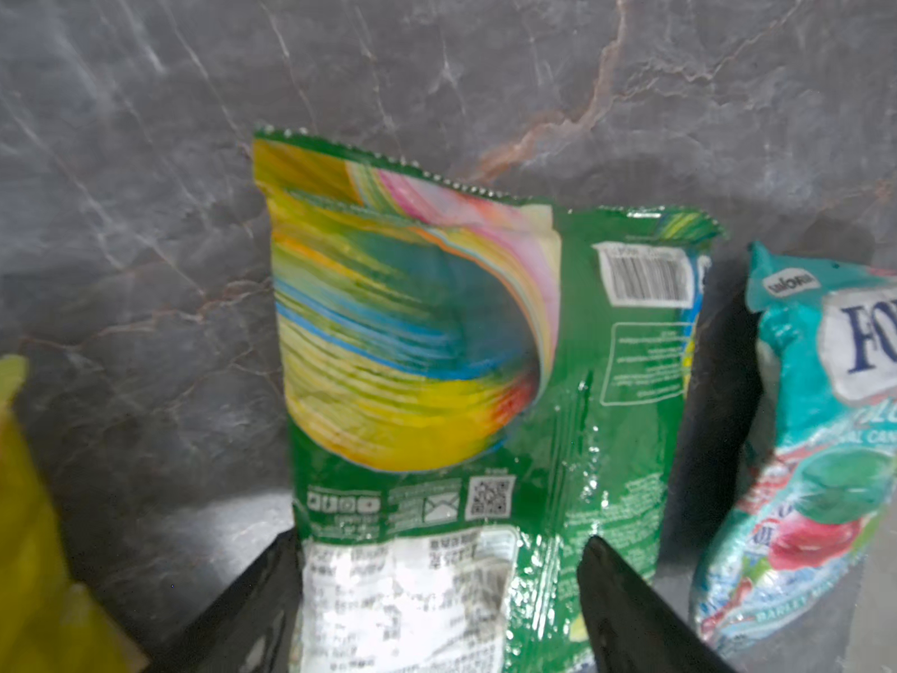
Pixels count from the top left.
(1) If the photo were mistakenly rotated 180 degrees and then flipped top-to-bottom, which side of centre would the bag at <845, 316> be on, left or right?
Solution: Left.
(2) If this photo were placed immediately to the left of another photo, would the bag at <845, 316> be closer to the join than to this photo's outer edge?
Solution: Yes.
